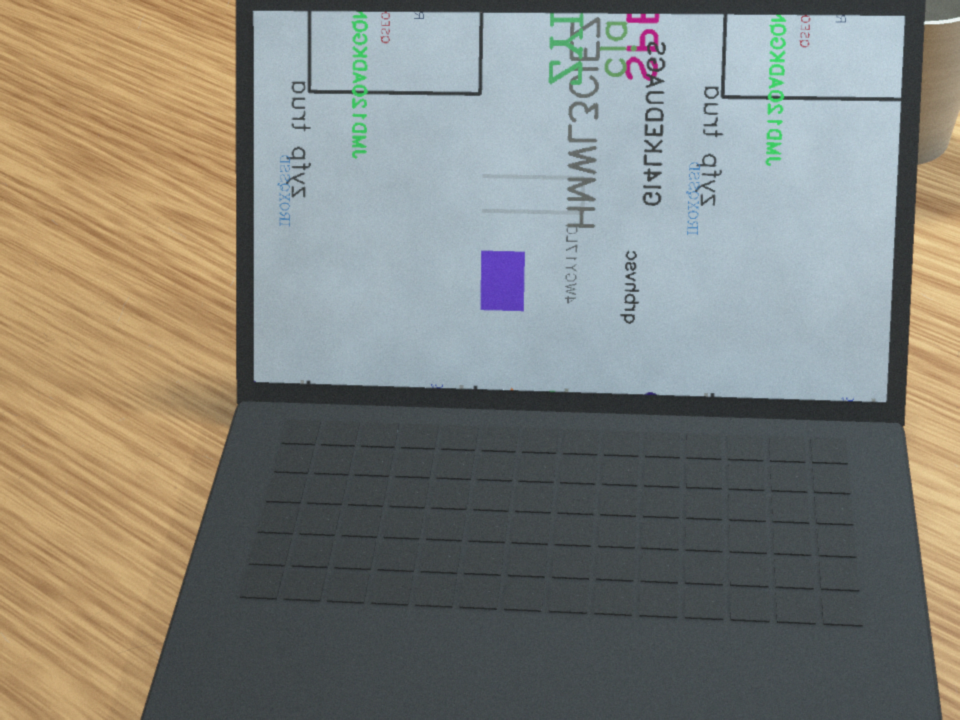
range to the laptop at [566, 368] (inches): 31.2
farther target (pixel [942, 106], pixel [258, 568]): pixel [942, 106]
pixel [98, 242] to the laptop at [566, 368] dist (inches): 11.9
